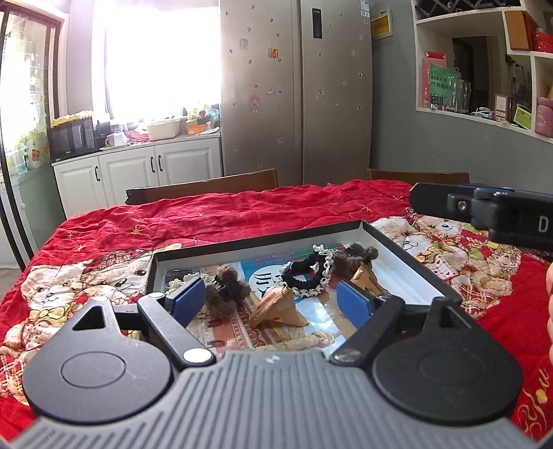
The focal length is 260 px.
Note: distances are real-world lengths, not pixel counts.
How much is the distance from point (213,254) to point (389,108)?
Estimated: 1458 millimetres.
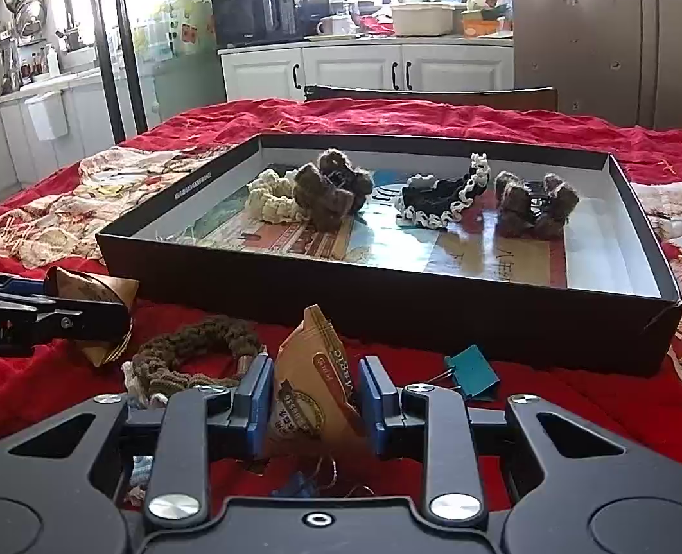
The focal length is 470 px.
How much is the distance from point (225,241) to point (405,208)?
Estimated: 127 millimetres.
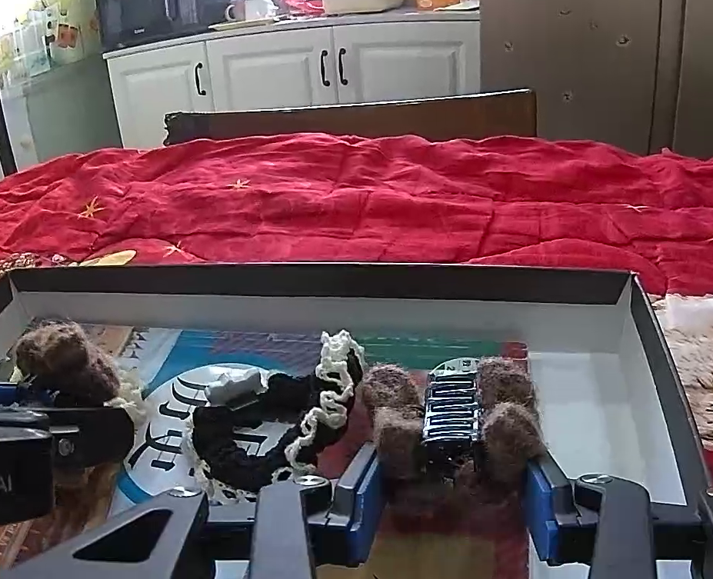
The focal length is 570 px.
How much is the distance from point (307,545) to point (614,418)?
Estimated: 150 millimetres.
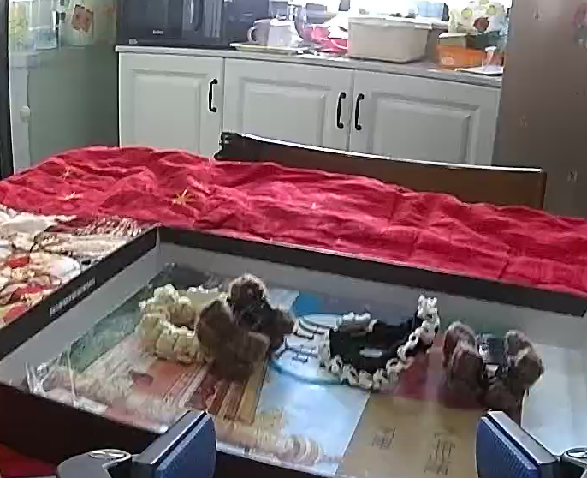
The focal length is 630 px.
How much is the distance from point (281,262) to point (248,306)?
Estimated: 94 millimetres.
